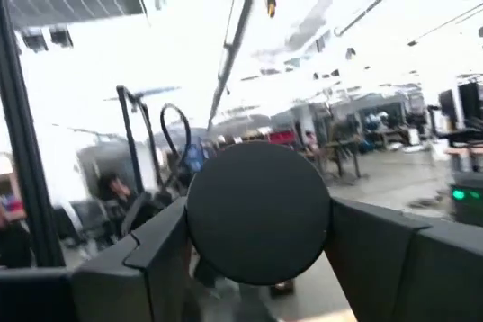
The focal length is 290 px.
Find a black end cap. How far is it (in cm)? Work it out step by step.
Position in the image: (260, 211)
Edges: (187, 214), (329, 214)
Apparent span = 329 − 187 = 142 px
Physical span ≈ 4.4 cm
Distance from the camera = focal length × physical span / apparent span = 290 × 4.4 / 142 = 9.0 cm
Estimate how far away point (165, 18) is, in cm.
363.6
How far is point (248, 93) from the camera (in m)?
5.121
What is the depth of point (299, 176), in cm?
9.5
